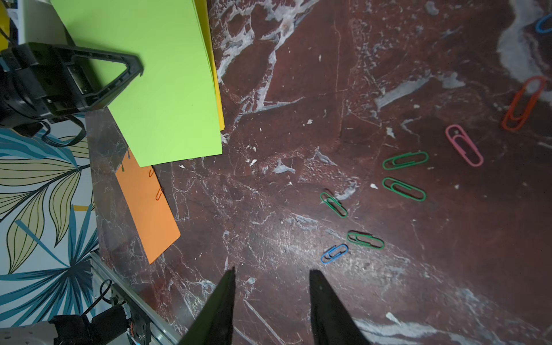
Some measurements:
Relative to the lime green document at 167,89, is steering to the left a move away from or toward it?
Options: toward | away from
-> toward
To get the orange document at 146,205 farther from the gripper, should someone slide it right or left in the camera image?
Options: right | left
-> left
